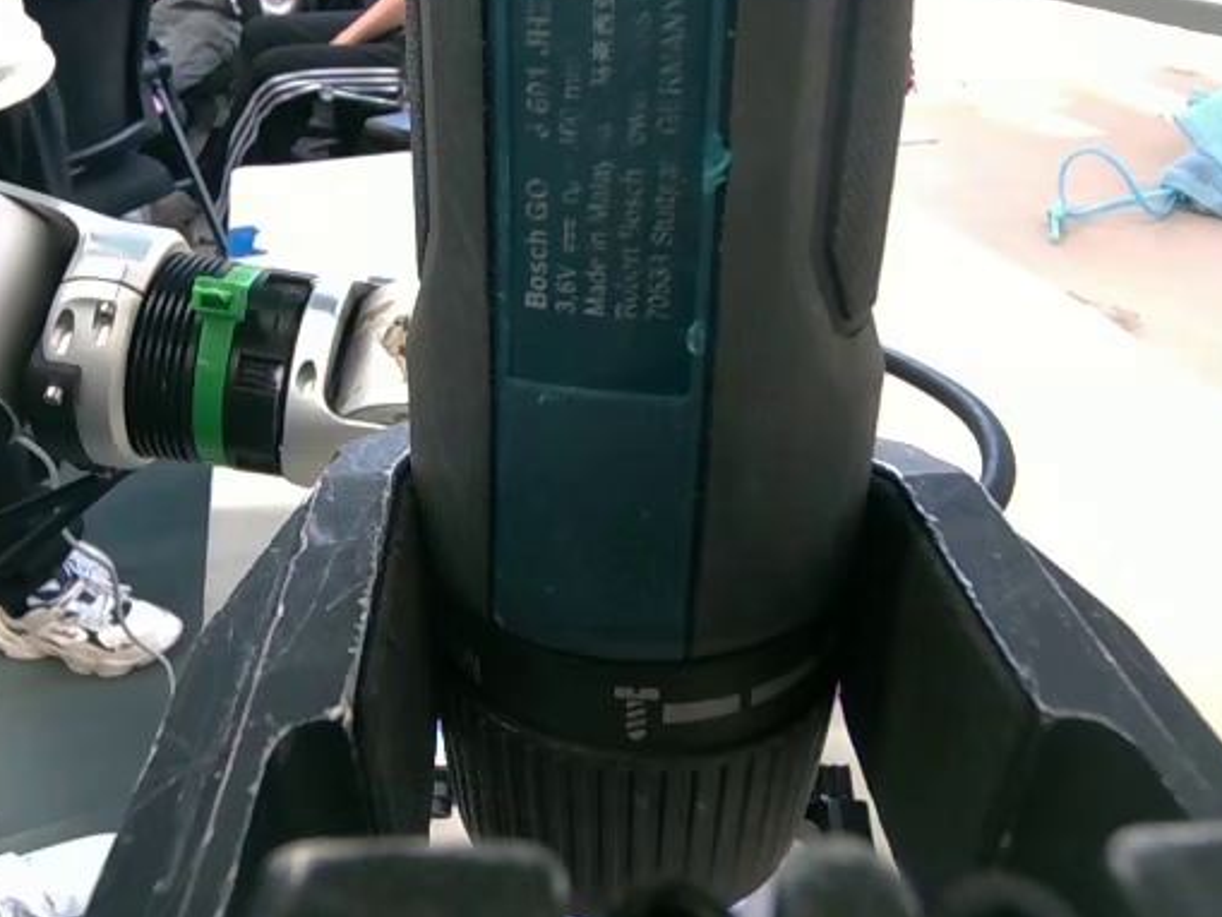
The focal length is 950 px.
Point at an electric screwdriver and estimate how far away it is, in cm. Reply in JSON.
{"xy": [659, 85], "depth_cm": 5.7}
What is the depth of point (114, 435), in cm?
23.4
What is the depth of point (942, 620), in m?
0.065
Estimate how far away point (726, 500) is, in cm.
6.4
